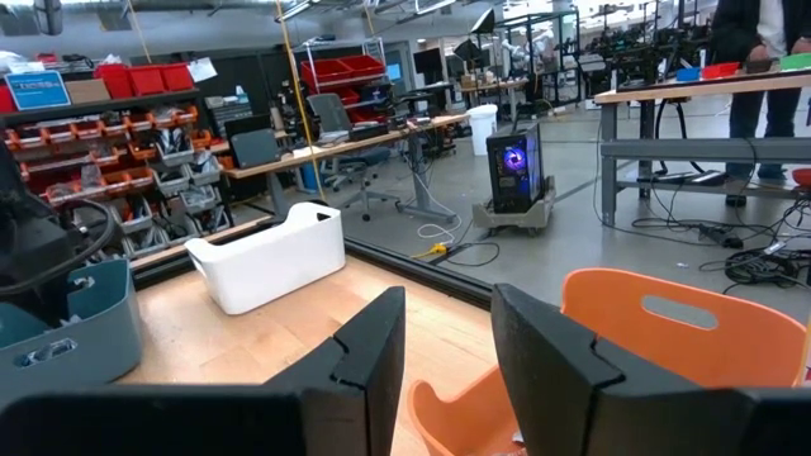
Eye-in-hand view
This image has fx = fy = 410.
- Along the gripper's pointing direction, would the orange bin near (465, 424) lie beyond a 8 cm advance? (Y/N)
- Y
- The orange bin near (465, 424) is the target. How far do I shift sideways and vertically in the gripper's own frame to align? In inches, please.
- It's 1.0 in right and 6.1 in down.
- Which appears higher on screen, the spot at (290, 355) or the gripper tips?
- In the photo, the gripper tips appear higher than the spot at (290, 355).
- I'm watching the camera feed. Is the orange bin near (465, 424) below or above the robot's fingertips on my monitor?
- In the photo, the orange bin near (465, 424) is below the robot's fingertips.
